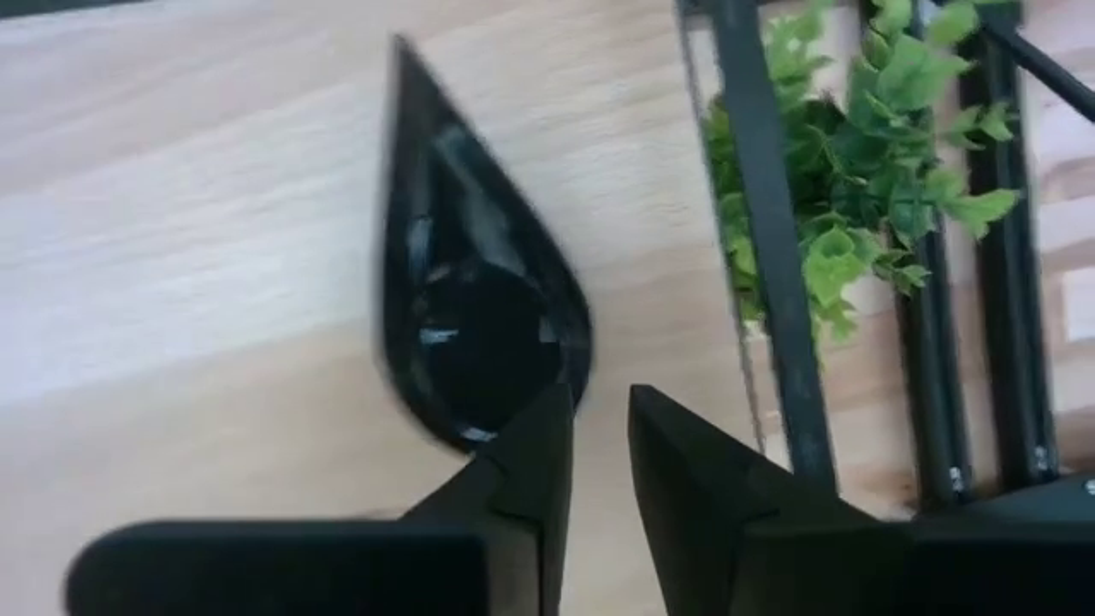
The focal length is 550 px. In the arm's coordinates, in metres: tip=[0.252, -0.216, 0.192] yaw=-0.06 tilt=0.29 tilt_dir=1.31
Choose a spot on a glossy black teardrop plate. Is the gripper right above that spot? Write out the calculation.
Glossy black teardrop plate: pixel (488, 331)
Where the gripper would land: (578, 367)
Error right in the picture ~ -0.024 m
Error up in the picture ~ 0.011 m
Picture right, in the arm's axes = (cos(yaw), sin(yaw)) = (cos(-0.06), sin(-0.06)) = (0.998, -0.060)
Picture up, in the arm's axes = (-sin(yaw), cos(yaw)) = (0.060, 0.998)
Move = error right * picture right + error up * picture up = -0.024 * (0.998, -0.060) + 0.011 * (0.060, 0.998) = (-0.023, 0.012) m
New position = tip + move = (0.252, -0.216) + (-0.023, 0.012) = (0.229, -0.204) m
Length of the move = sqrt((-0.023)**2 + 0.012**2) = 0.026 m
Lined up (within 0.02 m)? 0.026 >= 0.02, so no
